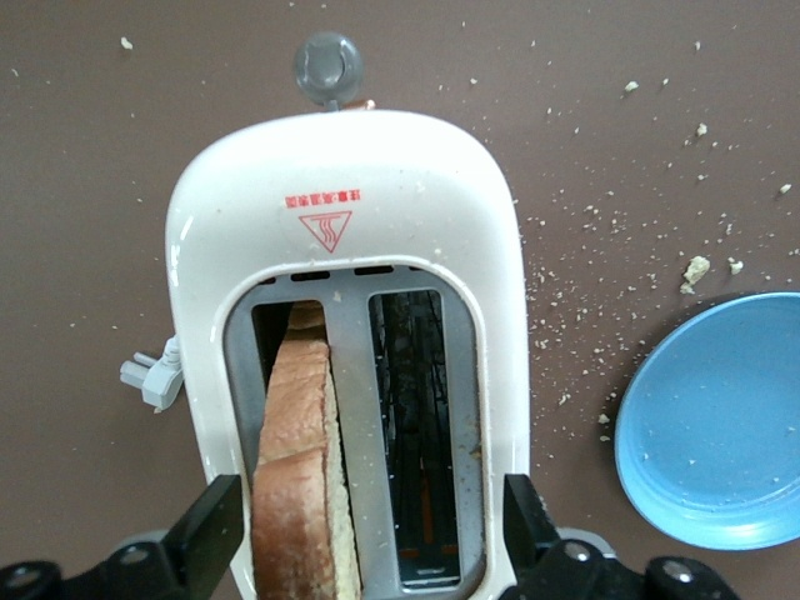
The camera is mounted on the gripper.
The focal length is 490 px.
**how far ahead along the gripper direction is the blue plate at column 706, row 446
[mm] Answer in JSON.**
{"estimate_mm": 191}

**The blue plate at column 706, row 446, relative to the gripper: left side or right side? Answer in JSON.**
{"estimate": "right"}

